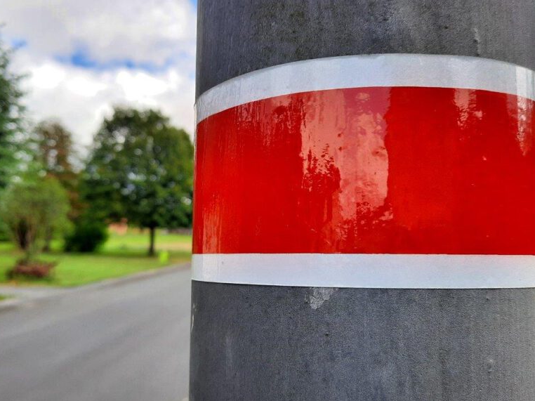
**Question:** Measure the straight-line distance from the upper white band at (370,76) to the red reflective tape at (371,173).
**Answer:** 45mm

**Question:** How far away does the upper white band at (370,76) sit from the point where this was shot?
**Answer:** 315mm

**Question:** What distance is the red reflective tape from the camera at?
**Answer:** 312mm

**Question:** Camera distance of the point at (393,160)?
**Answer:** 311mm

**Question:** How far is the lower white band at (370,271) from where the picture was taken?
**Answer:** 311mm

